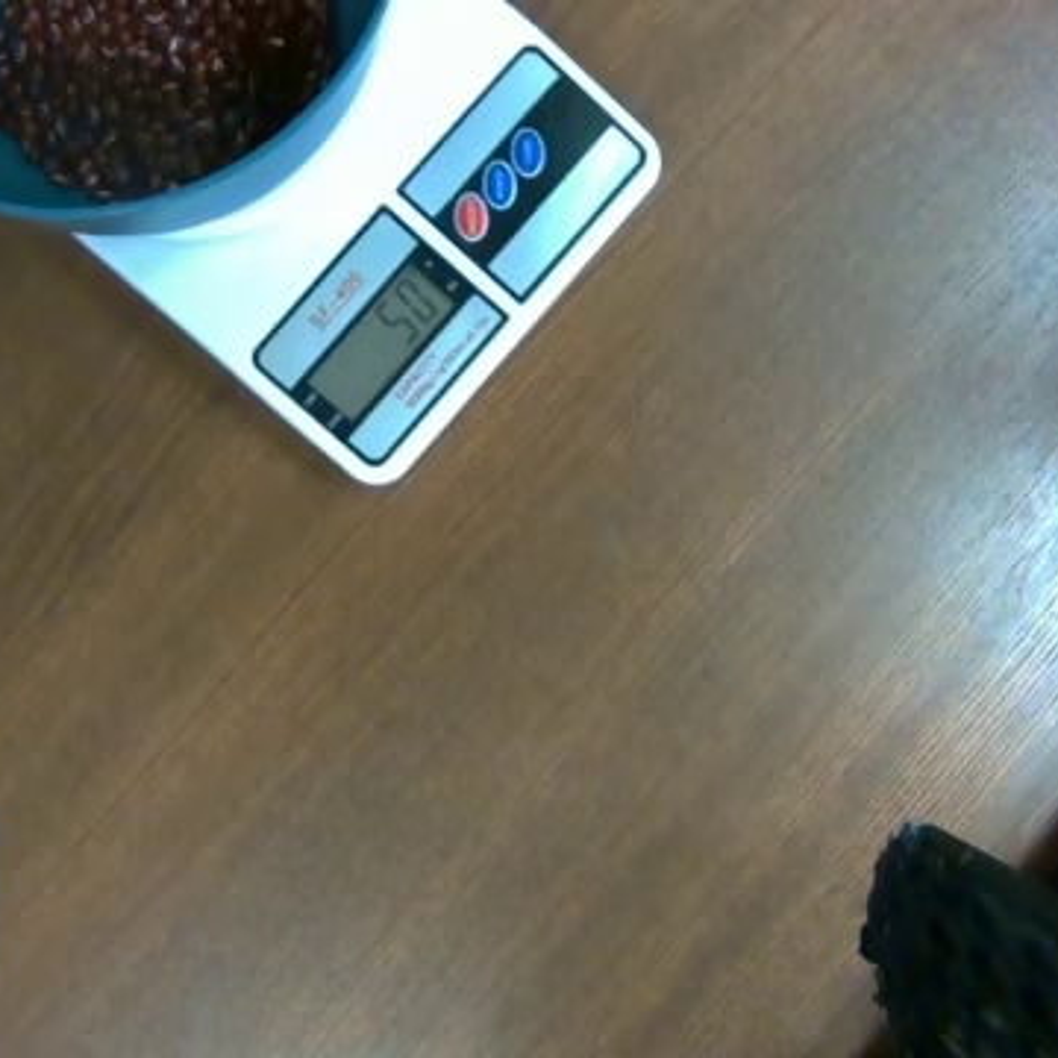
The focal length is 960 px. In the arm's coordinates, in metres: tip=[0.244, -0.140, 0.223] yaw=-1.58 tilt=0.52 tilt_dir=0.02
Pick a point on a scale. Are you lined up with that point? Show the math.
Scale: at (368, 289)
Going straight down, the gripper lands at: (455, 675)
Offset right in the image: about -0.029 m
Offset up in the image: about 0.128 m
Image right, in the arm's axes = (cos(yaw), sin(yaw)) = (cos(-1.58), sin(-1.58)) = (-0.009, -1.000)
Image up, in the arm's axes = (-sin(yaw), cos(yaw)) = (1.000, -0.009)
Move = offset right * image right + offset up * image up = -0.029 * (-0.009, -1.000) + 0.128 * (1.000, -0.009) = (0.128, 0.028) m
Goal = tip + move = (0.244, -0.140) + (0.128, 0.028) = (0.372, -0.112) m
Distance to move = sqrt(0.128^2 + 0.028^2) = 0.131 m
Lined up (within 0.02 m)? 0.131 >= 0.02, so no
